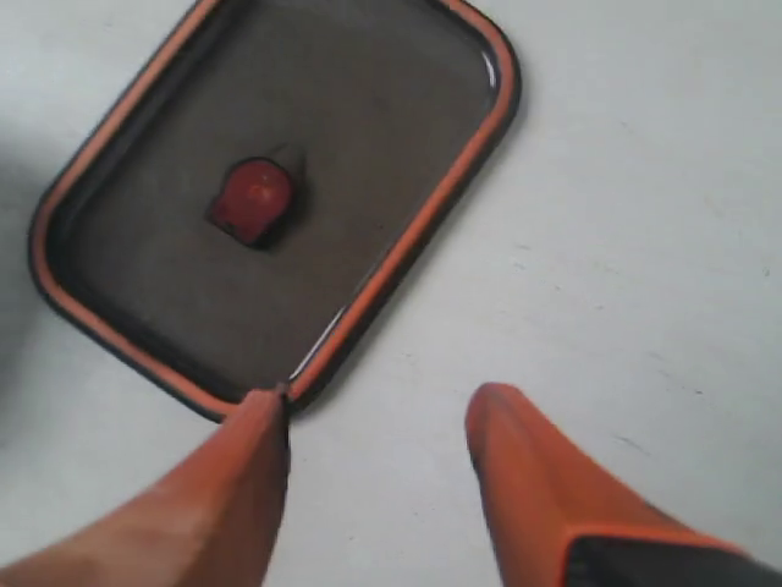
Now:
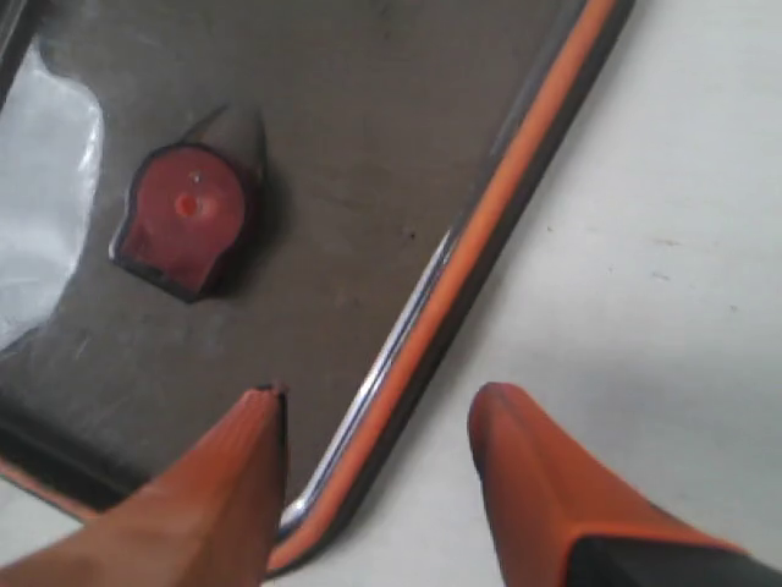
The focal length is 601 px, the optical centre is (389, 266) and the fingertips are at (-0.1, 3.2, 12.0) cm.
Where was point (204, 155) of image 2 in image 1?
[272, 166]
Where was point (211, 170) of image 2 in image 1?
[275, 175]
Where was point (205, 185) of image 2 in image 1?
[269, 183]
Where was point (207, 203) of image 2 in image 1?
[268, 193]
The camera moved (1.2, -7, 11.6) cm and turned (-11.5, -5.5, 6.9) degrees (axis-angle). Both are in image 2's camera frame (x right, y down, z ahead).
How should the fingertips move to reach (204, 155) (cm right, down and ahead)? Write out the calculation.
In image 1: (272, 166)
Lens distortion: small
Without the rotation = (272, 166) rotated by (11.5, 5.5, -6.9) degrees = (307, 51)
Shift in y = 51 − 155 = -104 px
Pixels from centre = 51 − 266 = -215 px
Depth = (focal length × move down − pixels from centre × move ahead) / shift = (601 × (-7) − (-215) × 11.6) / (-104) = (-4207 − (-2494)) / (-104) = -1713 / (-104) = 16.5 cm
Right of the camera = (x − centre x) × depth / focal length = (204 − 389) × 16.5 / 601 = -5.1 cm
Down from the camera = (y − centre y) × depth / focal length = (155 − 266) × 16.5 / 601 = -3.0 cm
From the fingertips = (right, down, depth) − fingertips = (-5.1, -3.0, 16.5) − (-0.1, 3.2, 12.0) = (-5.0, -6.2, 4.5) cm
Between the fingers? no
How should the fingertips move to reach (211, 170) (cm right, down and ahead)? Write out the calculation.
In image 1: (275, 175)
Lens distortion: small
Without the rotation = (275, 175) rotated by (11.5, 5.5, -6.9) degrees = (312, 60)
Shift in y = 60 − 170 = -110 px
Pixels from centre = 60 − 266 = -206 px
Depth = (focal length × move down − pixels from centre × move ahead) / shift = (601 × (-7) − (-206) × 11.6) / (-110) = (-4207 − (-2389.6)) / (-110) = -1817.4 / (-110) = 16.5 cm
Right of the camera = (x − centre x) × depth / focal length = (211 − 389) × 16.5 / 601 = -4.9 cm
Down from the camera = (y − centre y) × depth / focal length = (170 − 266) × 16.5 / 601 = -2.6 cm
From the fingertips = (right, down, depth) − fingertips = (-4.9, -2.6, 16.5) − (-0.1, 3.2, 12.0) = (-4.8, -5.8, 4.5) cm
Between the fingers? no
